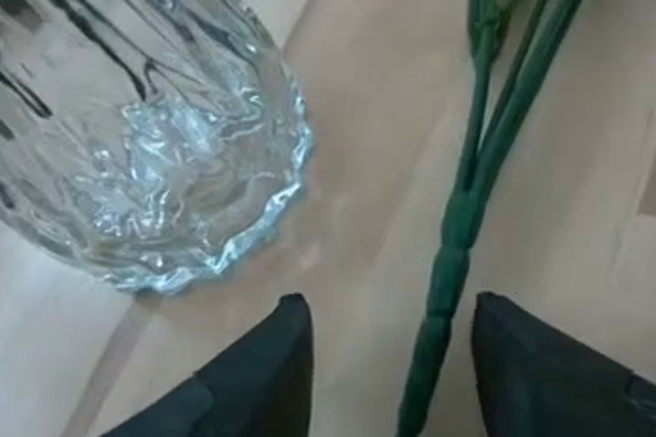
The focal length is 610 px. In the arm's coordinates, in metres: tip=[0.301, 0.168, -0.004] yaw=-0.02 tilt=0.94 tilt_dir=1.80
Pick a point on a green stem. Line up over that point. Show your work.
Green stem: at (457, 230)
Where the gripper would land: (405, 336)
Offset right in the image ≈ 0.012 m
Offset up in the image ≈ 0.020 m
Image right, in the arm's axes = (cos(yaw), sin(yaw)) = (cos(-0.02), sin(-0.02)) = (1.000, -0.020)
Image up, in the arm's axes = (-sin(yaw), cos(yaw)) = (0.020, 1.000)
Move = offset right × image right + offset up × image up = 0.012 × (1.000, -0.020) + 0.020 × (0.020, 1.000) = (0.012, 0.020) m
New position = tip + move = (0.301, 0.168) + (0.012, 0.020) = (0.313, 0.188) m
Length of the move = √(0.012² + 0.020²) = 0.023 m
Lined up already (within 0.02 m)? 0.023 ≥ 0.02, so no
